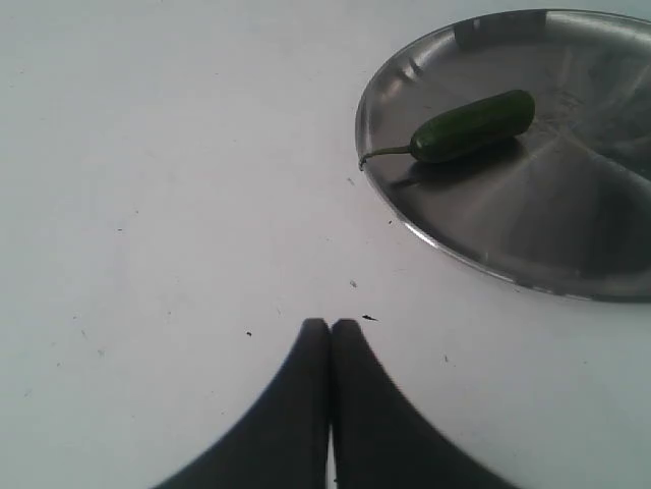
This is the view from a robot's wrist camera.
The wide round shiny steel plate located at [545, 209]: nearer than 30 cm to the end effector's fingertips? Answer in JSON. -> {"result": true}
would 30 cm of forward travel leave the gripper short of the short green vegetable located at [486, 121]
Answer in JSON. -> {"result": false}
The short green vegetable: left or right of the hand? Answer in JSON. -> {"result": "right"}
In the camera on the hand, the short green vegetable is how much up or down from the gripper center line, in centimetres? Answer in JSON. Count down as positive. -> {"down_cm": -2.3}
